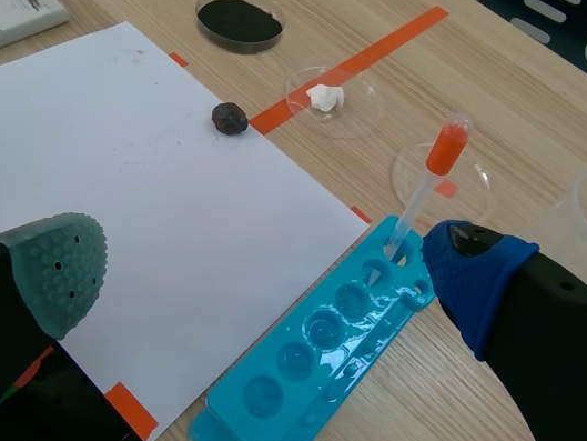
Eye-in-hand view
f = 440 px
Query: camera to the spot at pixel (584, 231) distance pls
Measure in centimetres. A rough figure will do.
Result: 31 cm
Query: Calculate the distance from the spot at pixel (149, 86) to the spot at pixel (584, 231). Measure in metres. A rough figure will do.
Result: 0.37 m
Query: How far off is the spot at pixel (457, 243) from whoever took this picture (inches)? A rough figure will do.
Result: 4 in
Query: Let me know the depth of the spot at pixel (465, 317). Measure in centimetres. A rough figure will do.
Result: 10 cm
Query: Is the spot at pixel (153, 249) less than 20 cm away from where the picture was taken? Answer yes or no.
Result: no
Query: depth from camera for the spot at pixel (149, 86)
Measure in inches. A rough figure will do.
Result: 15 in
